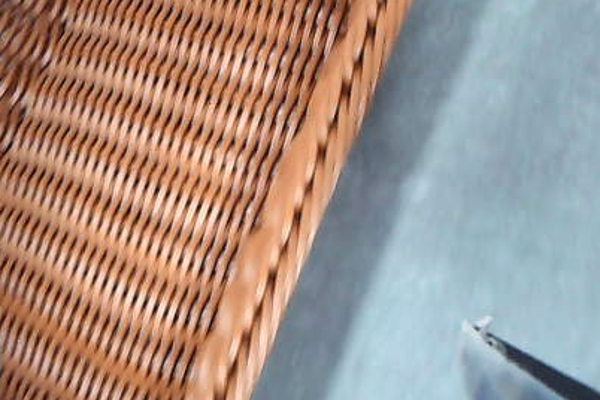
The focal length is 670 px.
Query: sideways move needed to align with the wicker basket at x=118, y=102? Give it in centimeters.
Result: It's 5.5 centimeters to the left.
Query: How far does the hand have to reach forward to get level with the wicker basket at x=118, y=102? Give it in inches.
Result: It's 7.0 inches.
